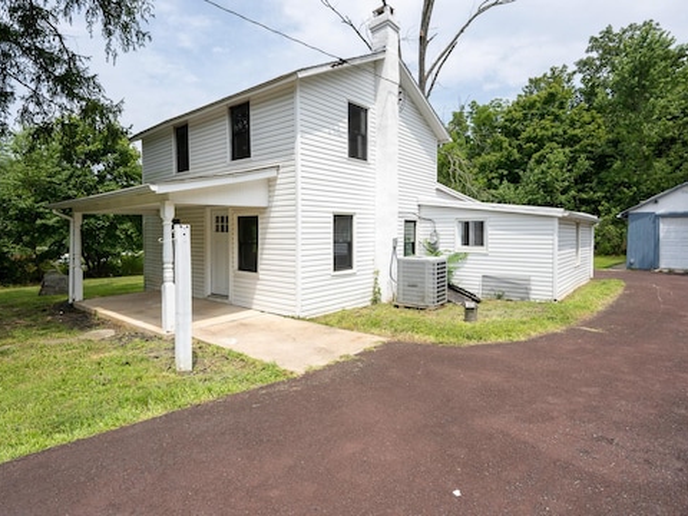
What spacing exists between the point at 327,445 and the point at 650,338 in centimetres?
652

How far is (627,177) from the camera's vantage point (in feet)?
80.9

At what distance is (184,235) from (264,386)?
223 centimetres

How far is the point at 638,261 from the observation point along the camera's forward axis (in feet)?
61.7

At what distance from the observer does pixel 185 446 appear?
128 inches

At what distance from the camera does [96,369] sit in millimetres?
5156

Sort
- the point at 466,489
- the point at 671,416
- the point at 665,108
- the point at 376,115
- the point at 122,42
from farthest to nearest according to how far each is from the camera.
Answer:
1. the point at 665,108
2. the point at 376,115
3. the point at 122,42
4. the point at 671,416
5. the point at 466,489

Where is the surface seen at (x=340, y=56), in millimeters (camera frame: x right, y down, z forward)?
(-96, -4501, 8847)

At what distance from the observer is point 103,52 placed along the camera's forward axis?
766cm

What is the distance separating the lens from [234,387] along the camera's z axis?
15.0 ft

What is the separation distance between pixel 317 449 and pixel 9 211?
64.3 feet

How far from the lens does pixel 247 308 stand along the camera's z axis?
8970mm

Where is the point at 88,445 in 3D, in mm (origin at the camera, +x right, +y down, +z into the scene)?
(-2165, 1580, 3255)

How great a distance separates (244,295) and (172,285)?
273 cm

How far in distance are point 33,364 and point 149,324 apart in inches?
84.7

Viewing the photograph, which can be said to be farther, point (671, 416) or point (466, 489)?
point (671, 416)

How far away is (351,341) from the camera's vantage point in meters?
6.60

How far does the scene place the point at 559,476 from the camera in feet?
9.62

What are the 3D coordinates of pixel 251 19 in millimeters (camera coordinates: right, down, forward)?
(-1852, -4749, 7805)

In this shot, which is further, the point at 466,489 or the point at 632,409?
the point at 632,409

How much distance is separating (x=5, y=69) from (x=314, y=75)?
6.31 m

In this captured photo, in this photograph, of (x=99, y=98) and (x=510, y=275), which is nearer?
(x=99, y=98)

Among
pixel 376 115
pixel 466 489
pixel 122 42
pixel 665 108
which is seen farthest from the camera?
pixel 665 108
